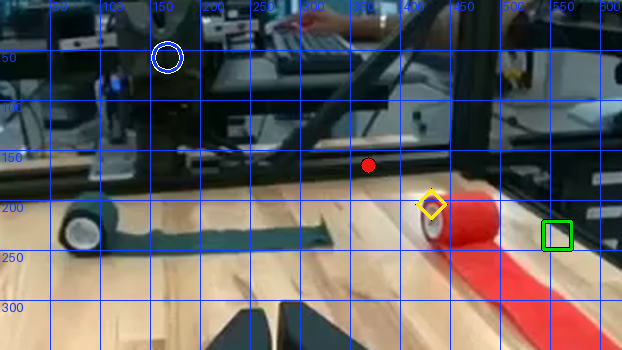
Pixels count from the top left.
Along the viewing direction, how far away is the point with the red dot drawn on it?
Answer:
Seen from the camera, the point with the red dot drawn on it lies at a depth of 815 millimeters.
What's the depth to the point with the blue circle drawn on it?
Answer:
The point with the blue circle drawn on it lies at roughly 548 millimeters from the camera.
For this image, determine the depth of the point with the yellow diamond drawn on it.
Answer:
The distance between the lens and the point with the yellow diamond drawn on it is 608 millimeters.
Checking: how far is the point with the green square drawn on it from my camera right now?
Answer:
By my estimate, the point with the green square drawn on it is 645 millimeters from the camera.
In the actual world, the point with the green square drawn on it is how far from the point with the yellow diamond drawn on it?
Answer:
The estimated distance from the point with the yellow diamond drawn on it to the point with the green square drawn on it is 130 millimeters.
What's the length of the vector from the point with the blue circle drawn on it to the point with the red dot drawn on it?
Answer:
The point with the blue circle drawn on it and the point with the red dot drawn on it sit about 338 millimeters from each other.
